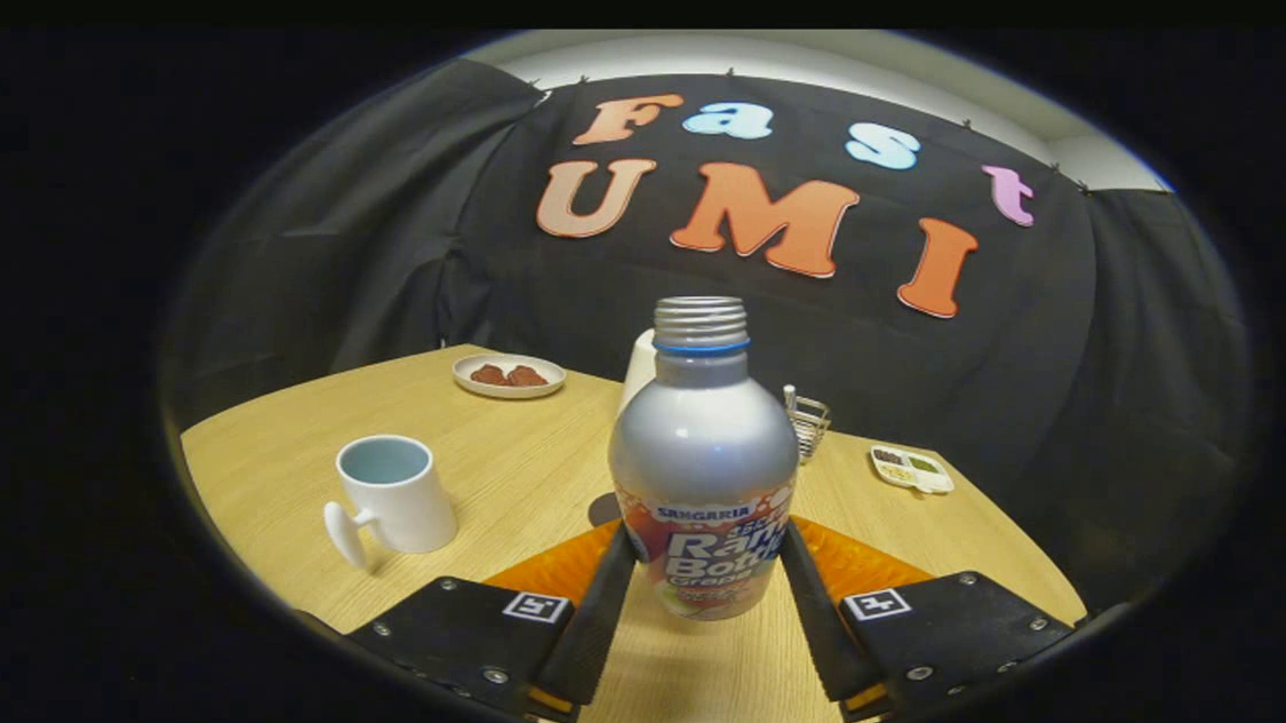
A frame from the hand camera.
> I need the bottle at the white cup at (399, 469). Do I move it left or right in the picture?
Left.
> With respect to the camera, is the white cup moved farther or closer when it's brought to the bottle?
Closer.
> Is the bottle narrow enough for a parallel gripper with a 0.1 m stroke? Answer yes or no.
Yes.
